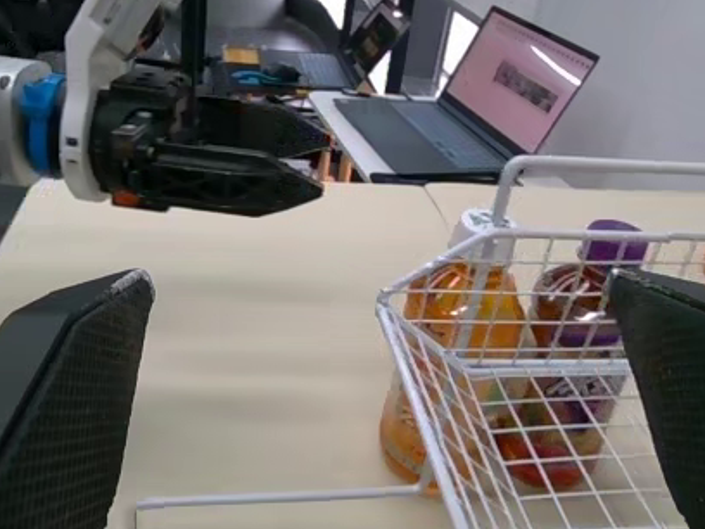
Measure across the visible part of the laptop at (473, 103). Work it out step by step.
True size ≈ 36.1 cm
Endpoints: (381, 158), (575, 44)
Size in the image = sqrt((575 - 381)^2 + (158 - 44)^2) = 225 px
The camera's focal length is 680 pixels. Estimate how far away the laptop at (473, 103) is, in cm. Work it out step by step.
Distance from the camera = focal length * true size / size in the image = 680 * 36.1 / 225 = 109.1 cm
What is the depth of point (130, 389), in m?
0.093
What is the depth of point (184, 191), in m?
0.301
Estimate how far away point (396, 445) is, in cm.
36.9
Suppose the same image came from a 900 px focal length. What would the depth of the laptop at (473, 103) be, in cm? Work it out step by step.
Distance from the camera = focal length * true size / size in the image = 900 * 36.1 / 225 = 144.4 cm
